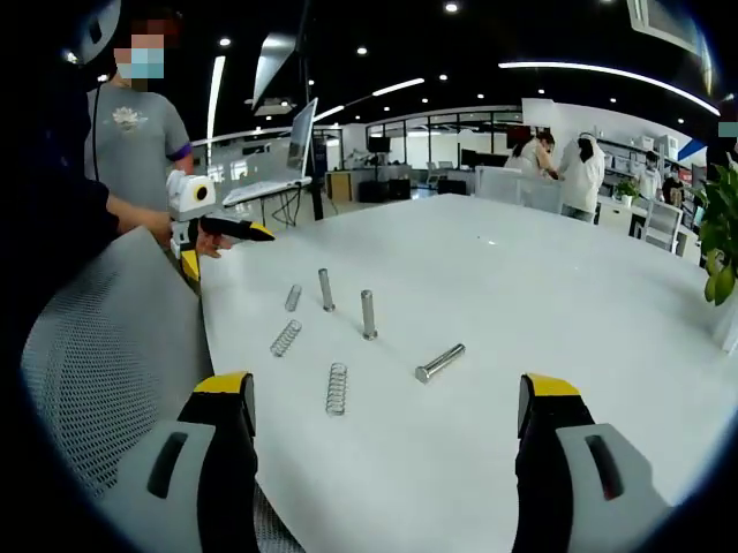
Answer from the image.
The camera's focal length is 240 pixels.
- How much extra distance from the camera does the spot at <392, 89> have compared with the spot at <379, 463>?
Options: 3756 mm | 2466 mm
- 3756 mm
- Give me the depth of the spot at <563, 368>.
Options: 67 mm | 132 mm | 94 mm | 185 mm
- 185 mm
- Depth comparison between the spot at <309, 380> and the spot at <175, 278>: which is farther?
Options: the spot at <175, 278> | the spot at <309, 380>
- the spot at <175, 278>
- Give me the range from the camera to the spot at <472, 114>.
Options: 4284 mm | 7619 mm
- 4284 mm
